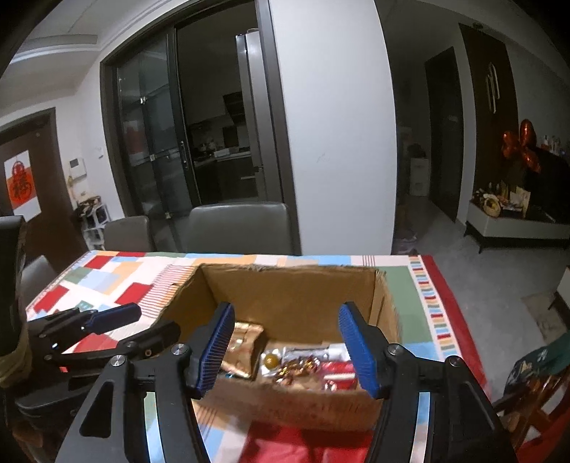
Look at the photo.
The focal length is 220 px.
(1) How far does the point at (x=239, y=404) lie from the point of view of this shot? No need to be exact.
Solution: About 16 cm from the camera.
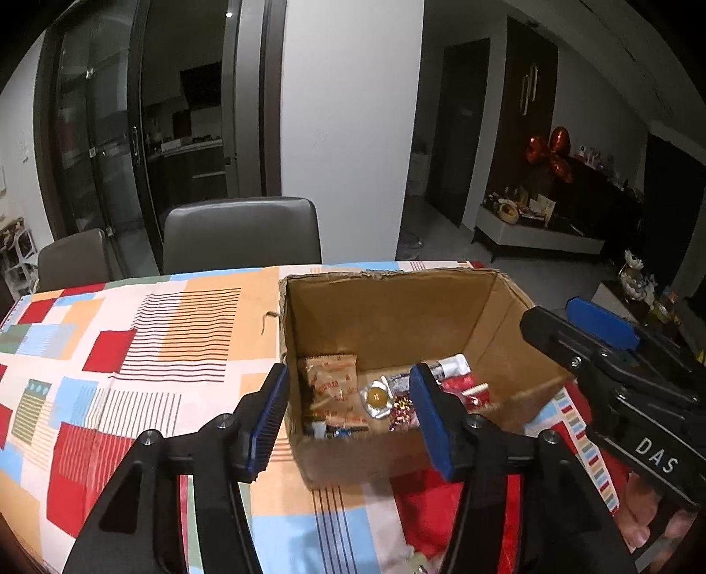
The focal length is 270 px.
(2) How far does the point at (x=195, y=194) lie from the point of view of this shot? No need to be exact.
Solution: About 272 cm from the camera.
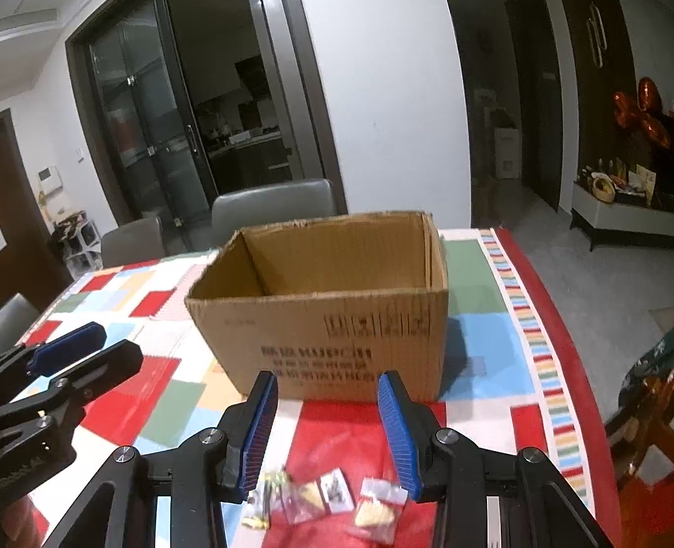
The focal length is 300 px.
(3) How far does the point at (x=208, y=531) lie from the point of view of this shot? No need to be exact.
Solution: About 4 cm from the camera.
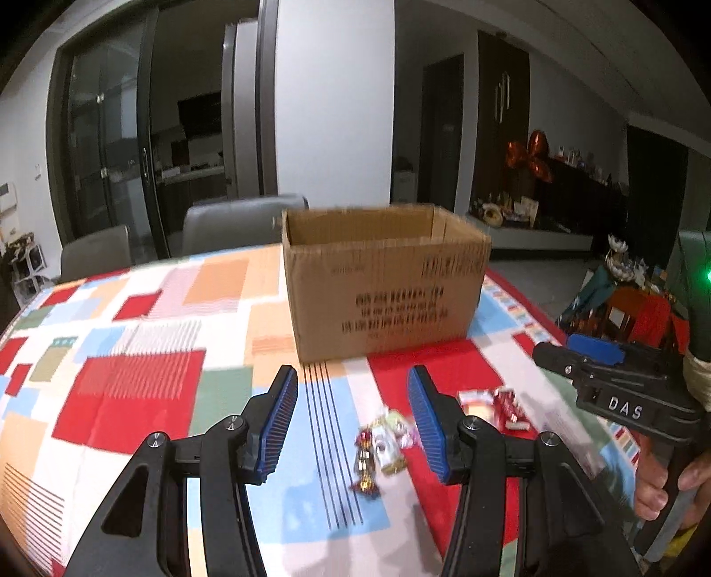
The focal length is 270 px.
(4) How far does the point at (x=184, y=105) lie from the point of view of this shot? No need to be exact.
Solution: About 223 cm from the camera.
